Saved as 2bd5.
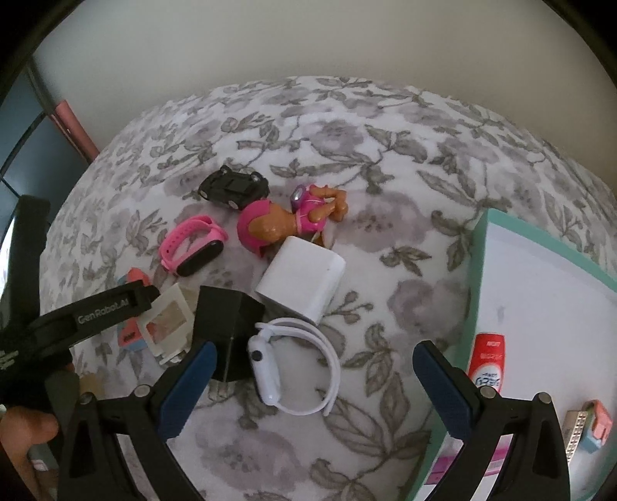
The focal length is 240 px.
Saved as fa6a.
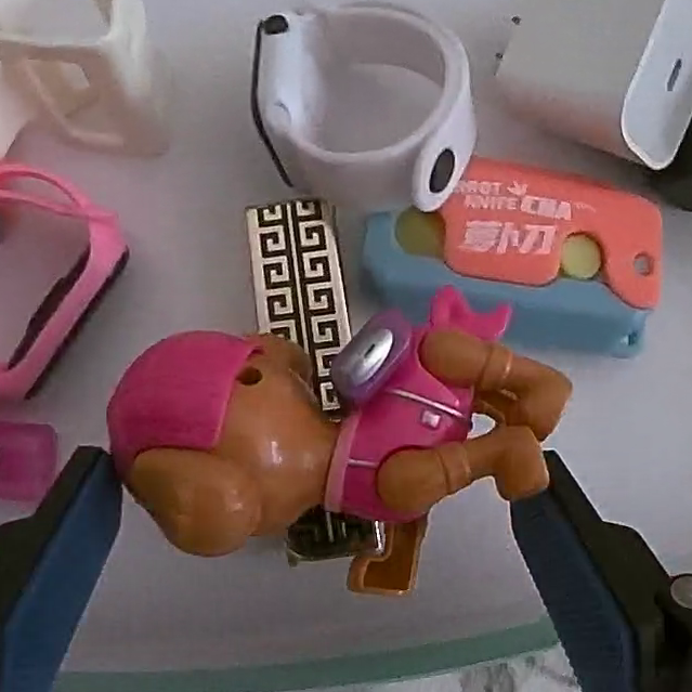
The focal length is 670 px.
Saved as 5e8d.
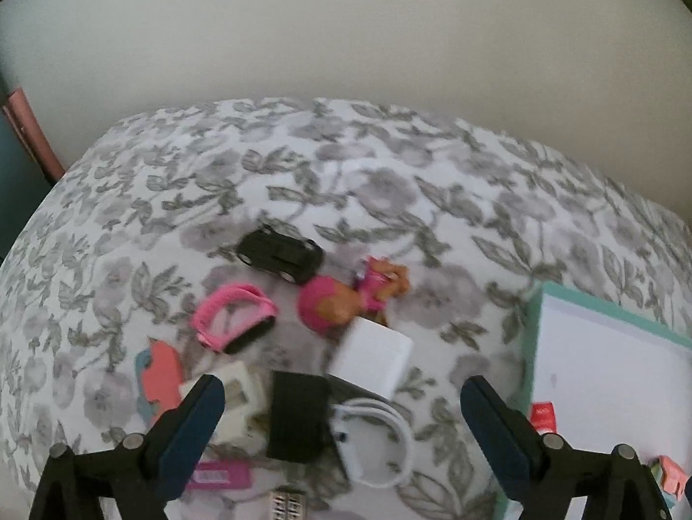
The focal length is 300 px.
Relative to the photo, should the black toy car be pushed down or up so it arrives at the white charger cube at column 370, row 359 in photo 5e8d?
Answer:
down
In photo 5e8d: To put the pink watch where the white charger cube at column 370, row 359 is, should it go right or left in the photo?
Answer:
right
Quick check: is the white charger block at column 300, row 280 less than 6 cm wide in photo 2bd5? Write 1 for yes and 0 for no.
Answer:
1
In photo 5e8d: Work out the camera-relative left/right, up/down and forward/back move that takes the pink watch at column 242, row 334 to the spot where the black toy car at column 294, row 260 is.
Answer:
right 3.6 cm / up 5.4 cm / forward 1.3 cm
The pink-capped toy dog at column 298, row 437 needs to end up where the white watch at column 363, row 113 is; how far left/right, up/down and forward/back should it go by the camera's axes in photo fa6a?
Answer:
right 1.6 cm / up 7.1 cm / forward 7.3 cm
